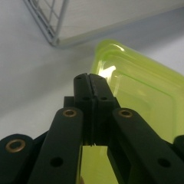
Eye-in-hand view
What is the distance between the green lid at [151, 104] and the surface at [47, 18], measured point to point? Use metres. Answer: Around 0.151 m, point to point.
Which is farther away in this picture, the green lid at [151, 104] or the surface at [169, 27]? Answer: The surface at [169, 27] sits farther back.
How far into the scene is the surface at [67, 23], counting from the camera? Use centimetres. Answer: Somewhere near 19.0 cm.
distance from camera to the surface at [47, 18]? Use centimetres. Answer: Looks like 18.4 cm.
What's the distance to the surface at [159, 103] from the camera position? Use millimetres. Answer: 194 mm from the camera.
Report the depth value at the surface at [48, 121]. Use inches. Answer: The camera is 6.2 in from the surface at [48, 121].
